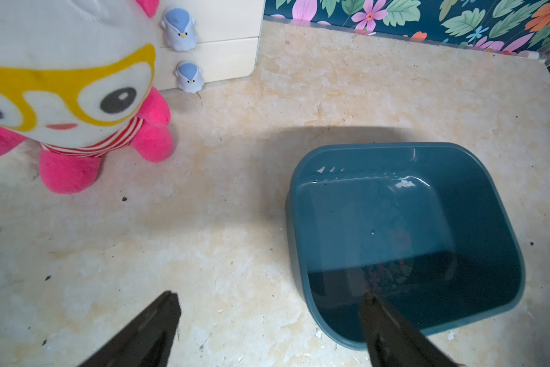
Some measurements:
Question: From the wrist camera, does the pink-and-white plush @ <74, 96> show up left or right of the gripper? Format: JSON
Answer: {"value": "left"}

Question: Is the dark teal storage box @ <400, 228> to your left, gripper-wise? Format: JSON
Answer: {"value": false}

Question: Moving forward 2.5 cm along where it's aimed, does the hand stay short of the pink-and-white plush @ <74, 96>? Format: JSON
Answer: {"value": true}

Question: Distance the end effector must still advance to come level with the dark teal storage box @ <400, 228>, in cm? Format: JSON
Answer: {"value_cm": 14.9}

